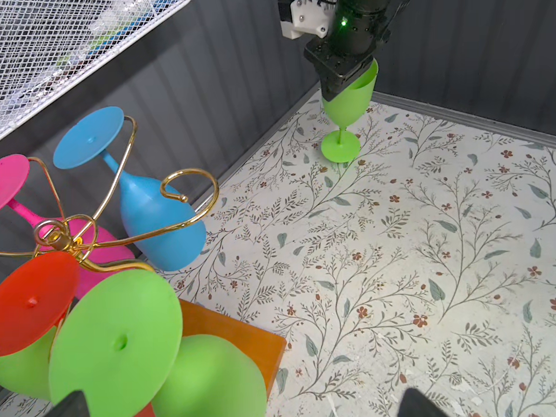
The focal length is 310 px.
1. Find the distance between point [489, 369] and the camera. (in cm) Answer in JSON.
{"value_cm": 40.3}
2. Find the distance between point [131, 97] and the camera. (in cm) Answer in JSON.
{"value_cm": 51.7}
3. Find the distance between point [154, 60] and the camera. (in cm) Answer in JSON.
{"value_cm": 52.4}
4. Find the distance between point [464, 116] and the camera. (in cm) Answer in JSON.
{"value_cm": 68.8}
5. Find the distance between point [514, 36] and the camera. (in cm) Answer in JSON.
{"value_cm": 58.7}
